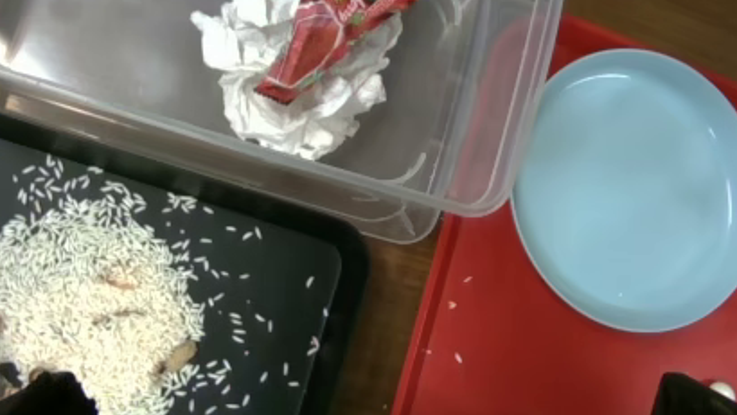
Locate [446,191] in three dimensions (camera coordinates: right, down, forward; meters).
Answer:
(0.047, -0.010, 0.352)

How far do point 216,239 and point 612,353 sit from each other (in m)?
0.260

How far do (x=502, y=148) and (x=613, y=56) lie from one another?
6.56 inches

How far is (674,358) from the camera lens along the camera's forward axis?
1.266ft

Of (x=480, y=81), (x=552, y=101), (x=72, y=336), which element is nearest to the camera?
(x=72, y=336)

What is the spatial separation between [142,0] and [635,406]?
0.399m

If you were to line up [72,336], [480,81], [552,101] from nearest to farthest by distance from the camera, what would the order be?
[72,336], [480,81], [552,101]

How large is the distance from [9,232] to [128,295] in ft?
0.235

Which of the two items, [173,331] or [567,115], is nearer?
[173,331]

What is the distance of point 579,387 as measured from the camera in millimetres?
371

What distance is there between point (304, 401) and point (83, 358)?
0.402ft

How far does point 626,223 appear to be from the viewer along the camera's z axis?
38.7 centimetres

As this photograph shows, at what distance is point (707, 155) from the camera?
1.317 ft

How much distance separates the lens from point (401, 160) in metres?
0.363

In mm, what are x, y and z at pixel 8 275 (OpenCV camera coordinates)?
(-194, 37, 314)

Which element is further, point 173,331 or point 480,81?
point 480,81

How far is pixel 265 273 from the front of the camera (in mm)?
341

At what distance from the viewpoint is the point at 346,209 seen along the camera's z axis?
1.162 feet

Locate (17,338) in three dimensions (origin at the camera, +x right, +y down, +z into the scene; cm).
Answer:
(-18.7, 7.0, 31.1)

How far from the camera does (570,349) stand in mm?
372

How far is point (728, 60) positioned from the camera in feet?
1.390

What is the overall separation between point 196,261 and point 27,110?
125mm

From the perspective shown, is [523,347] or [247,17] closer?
[247,17]
